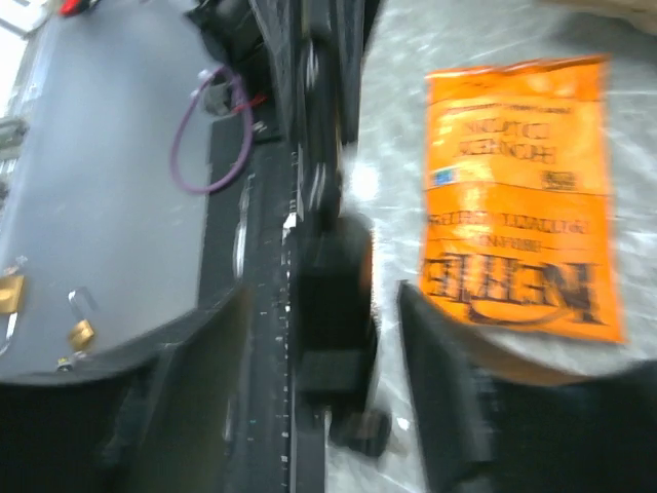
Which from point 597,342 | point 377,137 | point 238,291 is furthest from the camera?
point 377,137

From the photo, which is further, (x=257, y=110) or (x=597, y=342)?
(x=257, y=110)

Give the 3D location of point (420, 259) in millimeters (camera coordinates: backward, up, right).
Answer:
(-398, -15, 83)

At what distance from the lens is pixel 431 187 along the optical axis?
388 millimetres

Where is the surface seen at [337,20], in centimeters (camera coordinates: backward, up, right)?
(-10.0, 5.6, 0.0)

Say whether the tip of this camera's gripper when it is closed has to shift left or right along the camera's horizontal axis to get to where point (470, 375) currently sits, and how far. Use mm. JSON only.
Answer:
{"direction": "right", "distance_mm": 28}

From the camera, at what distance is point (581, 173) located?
0.37 m

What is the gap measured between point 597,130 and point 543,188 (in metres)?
0.08

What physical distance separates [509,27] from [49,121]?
71.8 cm

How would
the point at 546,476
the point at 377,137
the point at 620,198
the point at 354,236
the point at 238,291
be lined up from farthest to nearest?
the point at 377,137 → the point at 620,198 → the point at 238,291 → the point at 354,236 → the point at 546,476

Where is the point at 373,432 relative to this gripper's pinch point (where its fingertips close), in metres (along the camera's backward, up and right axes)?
(-0.202, -0.146, 0.038)

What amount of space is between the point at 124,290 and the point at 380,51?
17.18 inches

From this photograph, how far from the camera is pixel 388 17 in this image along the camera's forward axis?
0.52 meters

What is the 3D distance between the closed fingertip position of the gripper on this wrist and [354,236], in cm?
5.6

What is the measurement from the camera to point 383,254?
1.356ft

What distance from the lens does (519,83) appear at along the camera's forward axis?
39.7cm

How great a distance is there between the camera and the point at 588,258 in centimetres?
33.5

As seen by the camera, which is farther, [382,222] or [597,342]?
[382,222]

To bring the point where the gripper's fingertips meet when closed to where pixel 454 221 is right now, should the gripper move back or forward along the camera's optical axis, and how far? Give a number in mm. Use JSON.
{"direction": "forward", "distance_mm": 212}

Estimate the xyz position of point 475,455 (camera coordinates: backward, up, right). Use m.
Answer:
(-0.063, -0.033, 0.022)

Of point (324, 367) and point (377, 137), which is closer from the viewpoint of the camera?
point (324, 367)

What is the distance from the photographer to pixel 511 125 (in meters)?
0.38

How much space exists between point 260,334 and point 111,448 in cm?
37.2

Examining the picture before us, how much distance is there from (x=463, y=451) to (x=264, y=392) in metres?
0.36

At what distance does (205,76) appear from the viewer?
581 mm

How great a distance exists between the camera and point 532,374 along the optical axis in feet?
0.23

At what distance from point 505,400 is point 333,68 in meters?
0.09
